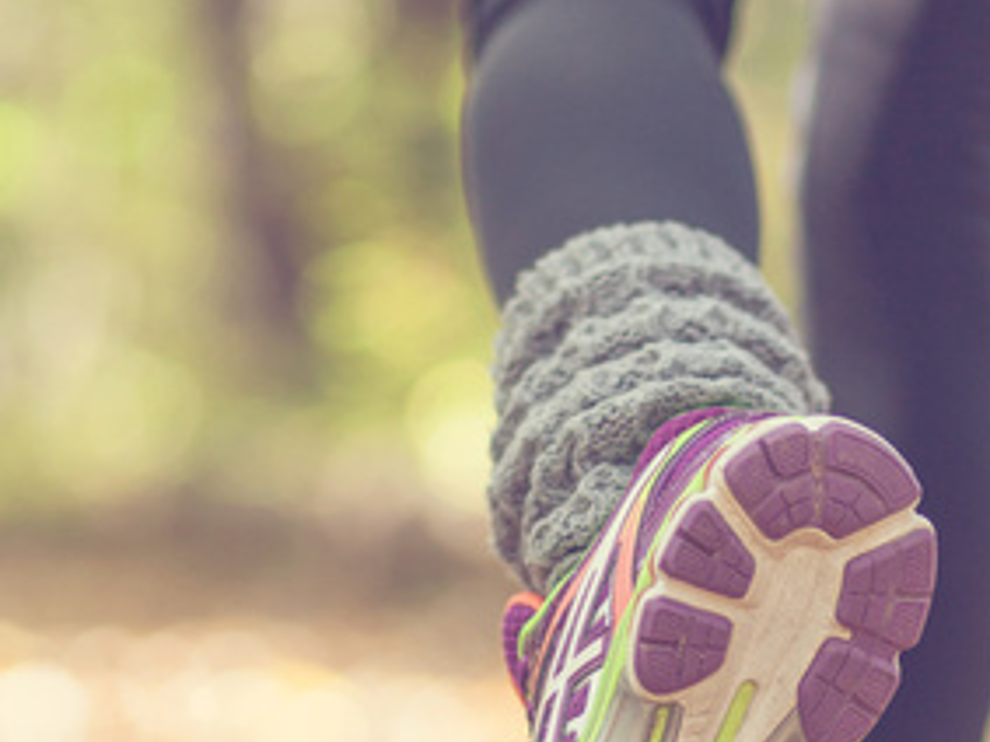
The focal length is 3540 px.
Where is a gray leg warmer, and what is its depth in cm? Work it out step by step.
Pixel: (624, 376)
Opposite edges: (495, 540), (736, 253)
Span in the image = √((736 - 495)² + (540 - 253)²) = 375 px
Actual span ≈ 11.8 cm
Distance from the camera = focal length · actual span / span in the image = 3540 · 11.8 / 375 = 111.4 cm
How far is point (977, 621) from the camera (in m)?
1.332
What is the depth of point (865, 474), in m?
1.051
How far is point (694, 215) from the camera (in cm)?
114.5
